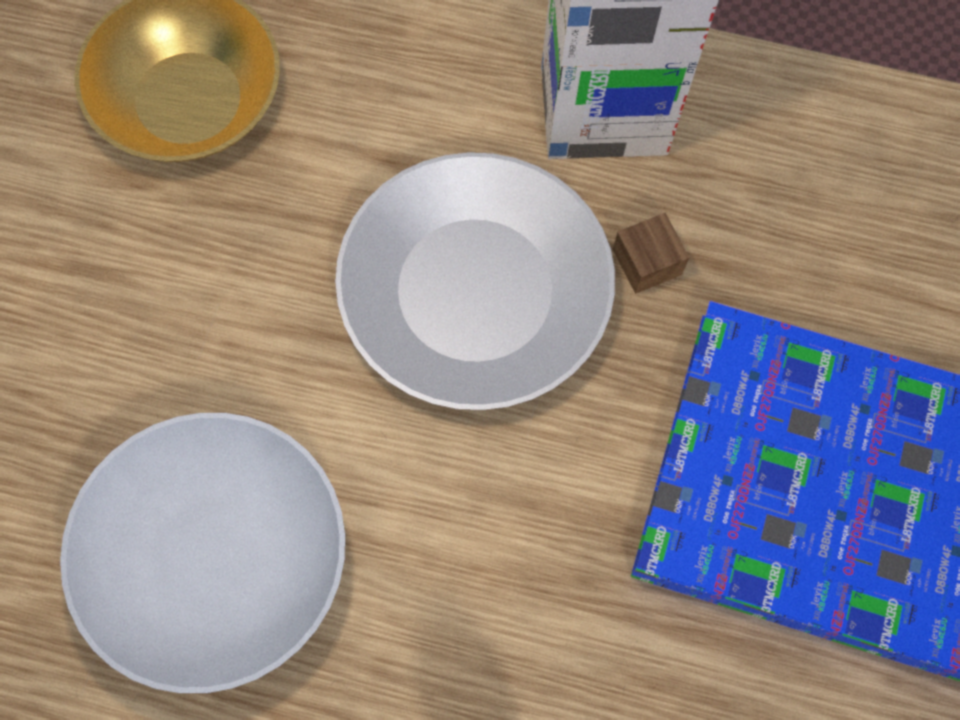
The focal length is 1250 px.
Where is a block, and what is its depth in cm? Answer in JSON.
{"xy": [650, 253], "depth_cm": 74.8}
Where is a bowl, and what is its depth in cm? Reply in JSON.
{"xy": [176, 76], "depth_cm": 80.9}
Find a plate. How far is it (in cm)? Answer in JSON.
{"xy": [475, 281], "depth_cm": 76.4}
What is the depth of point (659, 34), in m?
0.672
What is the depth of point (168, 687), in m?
0.650
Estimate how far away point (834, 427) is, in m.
0.716
